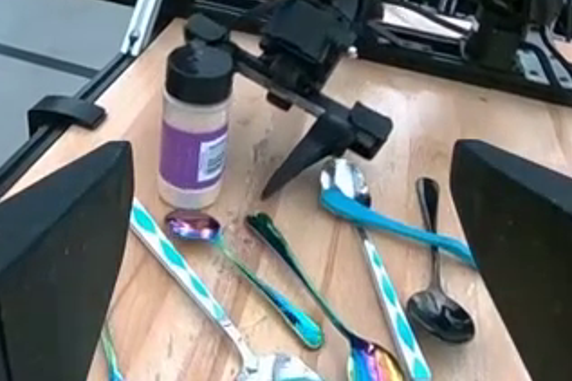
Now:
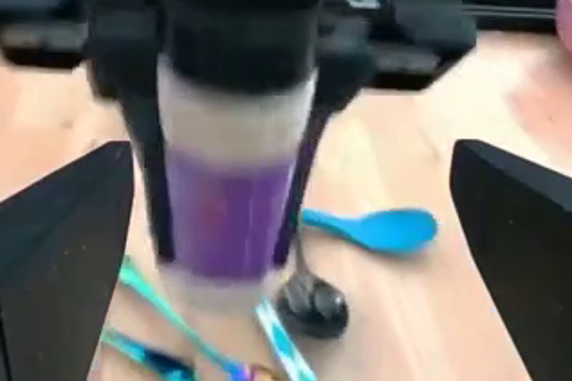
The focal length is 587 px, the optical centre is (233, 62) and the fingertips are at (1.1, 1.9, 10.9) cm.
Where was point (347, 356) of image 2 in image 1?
[465, 365]
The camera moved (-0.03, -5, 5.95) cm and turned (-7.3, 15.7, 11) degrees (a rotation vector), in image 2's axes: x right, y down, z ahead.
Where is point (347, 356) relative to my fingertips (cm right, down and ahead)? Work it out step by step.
Same point in image 1: (465, 365)
Lens distortion: small
With the camera's turn undone = (465, 365) rotated by (7.3, -15.7, -11) degrees = (327, 229)
Parallax in y = 229 - 356 = -127 px
Pixels from centre = 229 - 62 = 167 px
Depth = (focal length · move down - pixels from centre · move ahead) / parallax = (587 · (-5) - 167 · 5.95) / (-127) = (-2935 - 993.65) / (-127) = -3928.65 / (-127) = 30.9 cm
Right of the camera = (x - centre x) · depth / focal length = (347 - 233) · 30.9 / 587 = 6.0 cm
Down from the camera = (y - centre y) · depth / focal length = (356 - 62) · 30.9 / 587 = 15.5 cm
Offset = (right, down, depth) - fingertips = (6.0, 15.5, 30.9) - (1.1, 1.9, 10.9) = (4.9, 13.6, 20.0) cm
Between the fingers? no
